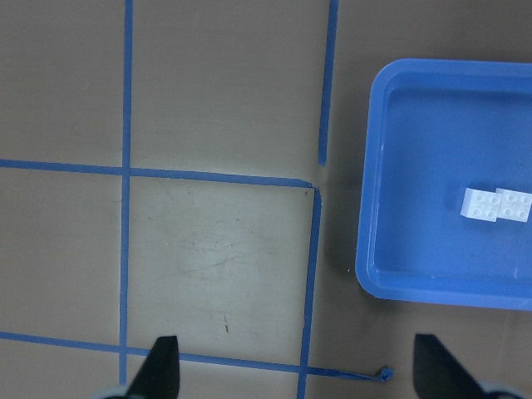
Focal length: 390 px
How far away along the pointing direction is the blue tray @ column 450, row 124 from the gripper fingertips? around 295 millimetres
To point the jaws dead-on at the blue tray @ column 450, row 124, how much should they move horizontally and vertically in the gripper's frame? right: 193 millimetres / up: 113 millimetres
